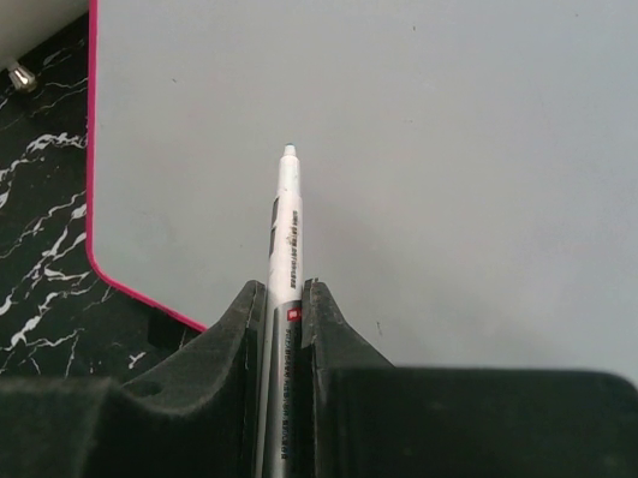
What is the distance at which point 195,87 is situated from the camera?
1.020 ft

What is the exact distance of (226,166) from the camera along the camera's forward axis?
12.68 inches

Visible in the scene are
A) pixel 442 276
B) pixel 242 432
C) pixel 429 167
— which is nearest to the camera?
pixel 242 432

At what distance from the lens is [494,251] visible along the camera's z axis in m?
0.28

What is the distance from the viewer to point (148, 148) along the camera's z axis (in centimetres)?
34.3

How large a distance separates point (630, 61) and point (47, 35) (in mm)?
543

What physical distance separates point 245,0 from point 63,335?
308mm

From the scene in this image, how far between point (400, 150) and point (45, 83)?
1.541ft

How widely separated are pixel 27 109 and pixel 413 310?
47.7cm

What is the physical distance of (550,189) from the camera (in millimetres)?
253

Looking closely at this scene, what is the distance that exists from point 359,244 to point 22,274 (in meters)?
0.33

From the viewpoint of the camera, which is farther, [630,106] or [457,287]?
[457,287]

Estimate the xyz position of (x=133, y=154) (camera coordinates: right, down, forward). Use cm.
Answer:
(-12.5, -5.7, 35.0)

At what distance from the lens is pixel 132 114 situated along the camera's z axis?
0.34 m

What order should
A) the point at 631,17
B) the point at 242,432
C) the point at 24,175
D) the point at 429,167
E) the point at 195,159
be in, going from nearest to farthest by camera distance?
the point at 242,432, the point at 631,17, the point at 429,167, the point at 195,159, the point at 24,175

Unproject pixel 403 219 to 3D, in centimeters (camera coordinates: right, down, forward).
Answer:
(4.7, -1.1, 29.1)

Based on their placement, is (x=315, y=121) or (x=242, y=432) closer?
(x=242, y=432)

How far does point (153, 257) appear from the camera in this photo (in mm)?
380

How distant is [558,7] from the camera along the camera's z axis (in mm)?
223

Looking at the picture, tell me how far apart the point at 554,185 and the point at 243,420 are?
215 mm

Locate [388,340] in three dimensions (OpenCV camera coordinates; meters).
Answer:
(0.043, 0.063, 0.324)

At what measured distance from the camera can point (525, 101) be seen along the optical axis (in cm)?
24.3
